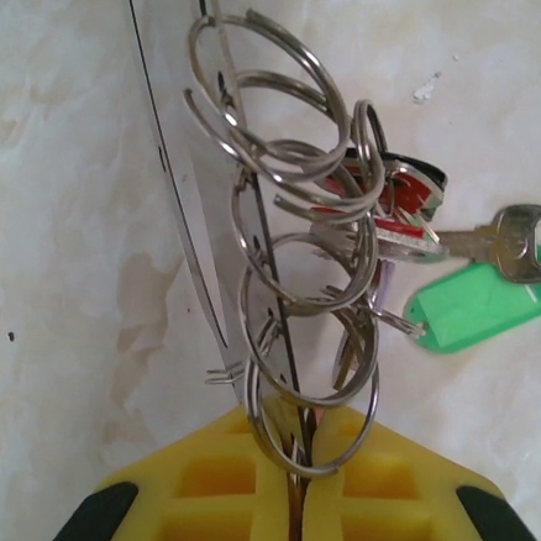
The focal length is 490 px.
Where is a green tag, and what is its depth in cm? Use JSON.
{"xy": [469, 306], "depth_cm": 14.8}
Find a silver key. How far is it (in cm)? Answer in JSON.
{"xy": [505, 242], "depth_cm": 14.6}
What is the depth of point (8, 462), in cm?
20.4
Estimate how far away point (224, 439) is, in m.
0.077
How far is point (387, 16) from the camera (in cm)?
16.9
